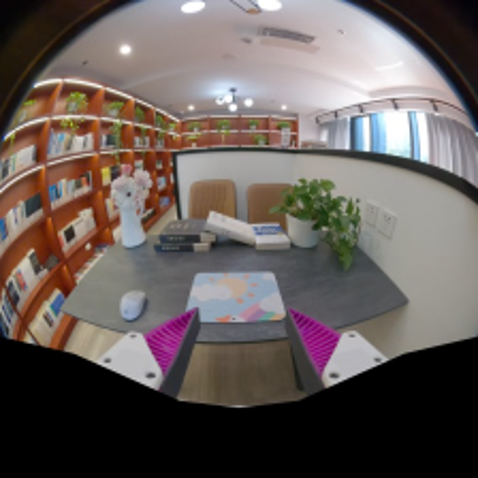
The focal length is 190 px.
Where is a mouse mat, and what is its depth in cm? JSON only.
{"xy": [235, 297], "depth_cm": 50.2}
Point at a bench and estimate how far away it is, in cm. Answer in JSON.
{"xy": [342, 289], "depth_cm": 51.0}
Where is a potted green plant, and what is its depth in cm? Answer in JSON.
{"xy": [325, 214], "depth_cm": 64.3}
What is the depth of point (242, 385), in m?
0.849
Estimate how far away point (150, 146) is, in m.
2.885
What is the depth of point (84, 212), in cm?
149.9
